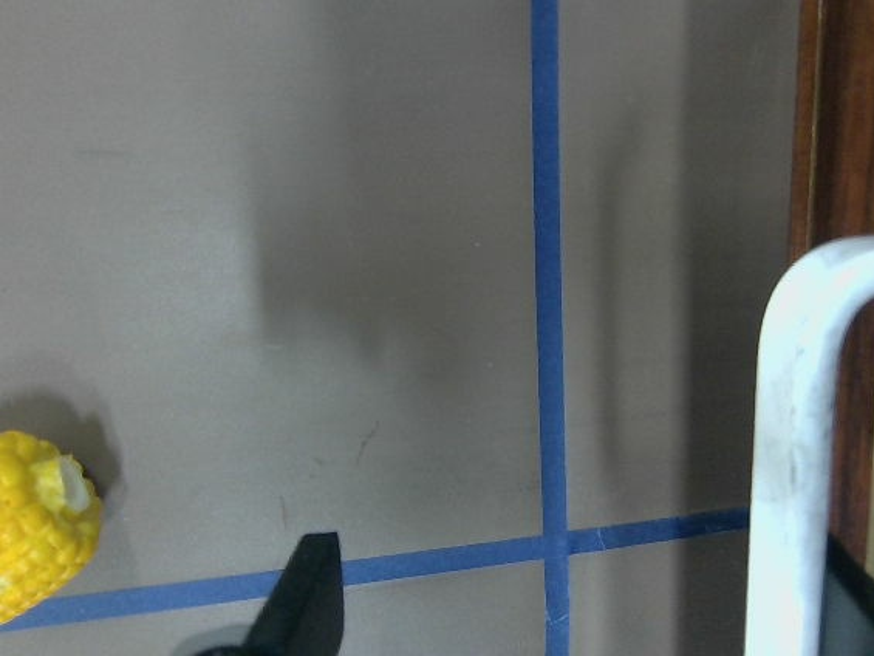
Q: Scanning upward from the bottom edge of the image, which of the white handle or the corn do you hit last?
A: The white handle
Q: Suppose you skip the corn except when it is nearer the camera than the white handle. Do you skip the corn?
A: Yes
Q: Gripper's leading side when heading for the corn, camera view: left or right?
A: Left
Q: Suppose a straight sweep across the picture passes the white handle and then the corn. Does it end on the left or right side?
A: Left
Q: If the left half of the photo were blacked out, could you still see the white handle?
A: Yes
